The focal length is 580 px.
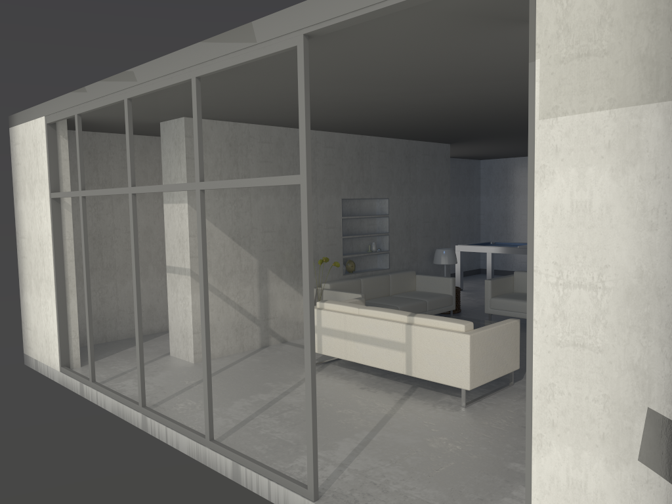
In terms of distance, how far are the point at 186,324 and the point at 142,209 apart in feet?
6.47

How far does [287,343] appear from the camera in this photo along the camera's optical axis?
22.2 ft

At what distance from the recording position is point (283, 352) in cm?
639

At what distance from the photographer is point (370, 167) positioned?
25.5ft

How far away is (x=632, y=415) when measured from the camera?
194 cm

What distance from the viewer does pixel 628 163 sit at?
1.90 m

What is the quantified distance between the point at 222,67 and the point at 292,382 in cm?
293

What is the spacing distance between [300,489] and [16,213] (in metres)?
4.88

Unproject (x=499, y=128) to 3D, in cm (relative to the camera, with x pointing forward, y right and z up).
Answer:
(717, 201, 152)

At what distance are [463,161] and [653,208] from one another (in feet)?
35.0

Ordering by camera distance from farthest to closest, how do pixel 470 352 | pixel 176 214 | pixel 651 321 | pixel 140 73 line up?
1. pixel 176 214
2. pixel 470 352
3. pixel 140 73
4. pixel 651 321

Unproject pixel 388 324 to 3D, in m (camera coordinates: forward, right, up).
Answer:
(5.03, 0.45, -0.63)

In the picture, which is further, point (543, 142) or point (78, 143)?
point (78, 143)

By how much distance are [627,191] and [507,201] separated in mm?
10807

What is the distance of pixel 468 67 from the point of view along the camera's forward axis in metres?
3.89

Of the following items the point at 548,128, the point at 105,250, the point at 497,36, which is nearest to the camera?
the point at 548,128

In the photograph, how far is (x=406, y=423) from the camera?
14.0 feet

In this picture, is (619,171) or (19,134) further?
(19,134)

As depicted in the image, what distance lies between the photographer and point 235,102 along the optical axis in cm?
503

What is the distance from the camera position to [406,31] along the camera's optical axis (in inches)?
119

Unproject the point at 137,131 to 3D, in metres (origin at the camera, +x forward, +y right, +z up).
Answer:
(6.83, -2.33, 1.41)

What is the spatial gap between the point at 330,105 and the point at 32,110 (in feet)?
9.89

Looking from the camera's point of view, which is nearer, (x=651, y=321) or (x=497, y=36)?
(x=651, y=321)
